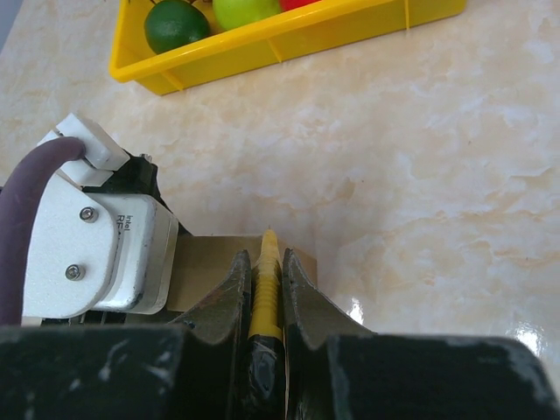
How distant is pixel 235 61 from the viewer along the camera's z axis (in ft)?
1.167

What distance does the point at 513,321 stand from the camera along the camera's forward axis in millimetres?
232

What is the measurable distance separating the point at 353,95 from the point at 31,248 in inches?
11.27

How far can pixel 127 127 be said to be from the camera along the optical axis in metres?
0.432

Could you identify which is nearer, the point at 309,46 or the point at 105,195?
the point at 105,195

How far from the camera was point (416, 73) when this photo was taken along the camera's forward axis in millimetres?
305

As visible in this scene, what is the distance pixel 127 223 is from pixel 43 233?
0.090 feet

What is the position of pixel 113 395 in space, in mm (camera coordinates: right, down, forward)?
(-17, 19, 36)

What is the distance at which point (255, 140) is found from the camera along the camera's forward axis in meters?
0.351

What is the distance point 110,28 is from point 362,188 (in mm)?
460

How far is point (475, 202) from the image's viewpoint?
260 mm

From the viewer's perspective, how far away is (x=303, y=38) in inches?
12.76

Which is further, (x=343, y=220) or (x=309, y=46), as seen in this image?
(x=309, y=46)

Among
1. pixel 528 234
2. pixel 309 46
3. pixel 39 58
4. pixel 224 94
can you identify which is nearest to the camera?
pixel 528 234

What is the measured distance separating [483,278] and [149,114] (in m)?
0.395

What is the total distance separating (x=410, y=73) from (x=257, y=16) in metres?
0.158

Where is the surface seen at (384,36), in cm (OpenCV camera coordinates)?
(10.0, -16.9, 32.6)

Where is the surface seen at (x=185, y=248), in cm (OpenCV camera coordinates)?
(-6.4, 2.5, 23.5)

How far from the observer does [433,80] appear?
297 millimetres

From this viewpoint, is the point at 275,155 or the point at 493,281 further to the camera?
the point at 275,155

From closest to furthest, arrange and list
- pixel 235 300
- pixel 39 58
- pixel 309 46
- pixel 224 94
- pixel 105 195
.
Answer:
pixel 235 300, pixel 105 195, pixel 309 46, pixel 224 94, pixel 39 58

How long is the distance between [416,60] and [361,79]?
0.050 metres

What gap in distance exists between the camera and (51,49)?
552 millimetres
